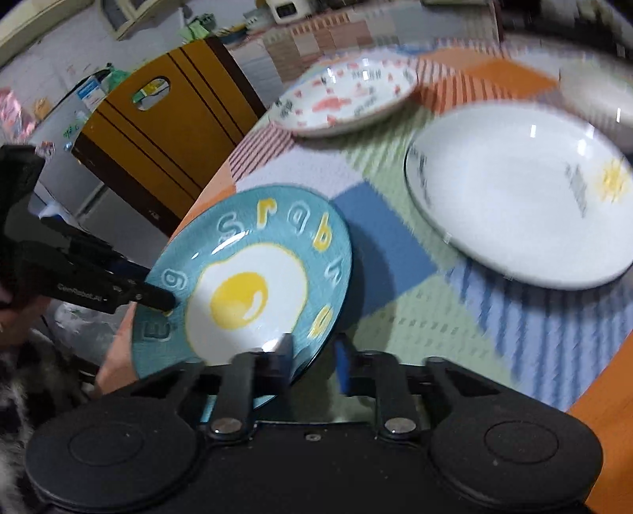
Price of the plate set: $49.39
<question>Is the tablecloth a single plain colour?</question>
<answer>No, it's multicoloured.</answer>
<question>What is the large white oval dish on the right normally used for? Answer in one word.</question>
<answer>Serving</answer>
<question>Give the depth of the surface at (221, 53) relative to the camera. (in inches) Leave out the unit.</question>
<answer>19.8</answer>
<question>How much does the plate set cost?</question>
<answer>The plate set costs $49.39.</answer>
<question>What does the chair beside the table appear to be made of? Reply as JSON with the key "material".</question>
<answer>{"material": "wood"}</answer>
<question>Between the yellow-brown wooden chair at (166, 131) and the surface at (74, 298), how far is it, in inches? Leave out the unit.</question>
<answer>18.6</answer>
